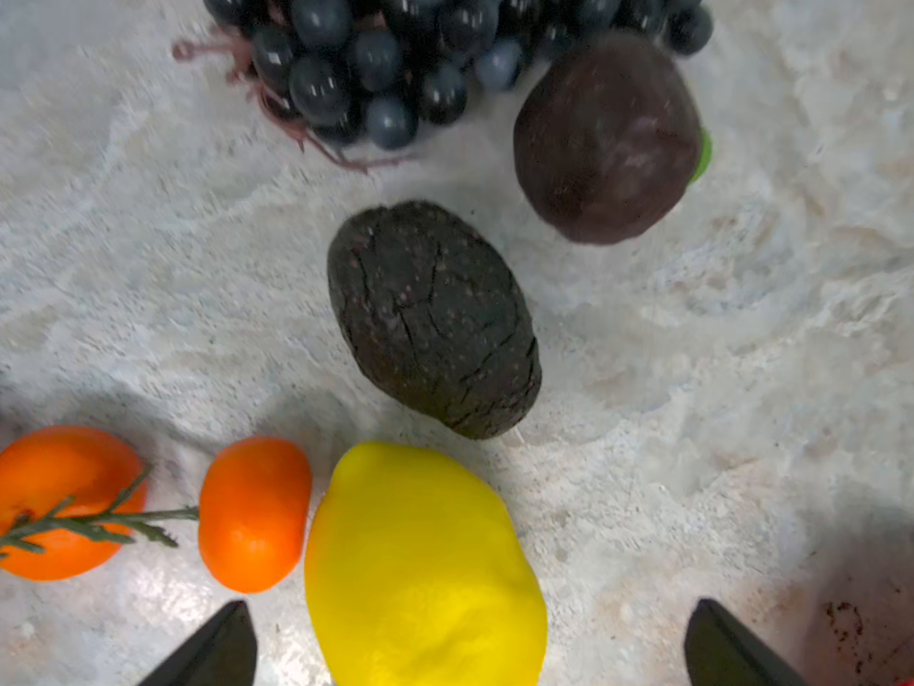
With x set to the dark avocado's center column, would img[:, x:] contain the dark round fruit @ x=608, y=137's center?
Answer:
Yes
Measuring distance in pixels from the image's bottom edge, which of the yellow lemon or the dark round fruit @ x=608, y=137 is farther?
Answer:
The dark round fruit
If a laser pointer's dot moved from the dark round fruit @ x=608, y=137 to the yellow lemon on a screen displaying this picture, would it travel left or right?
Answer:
Left
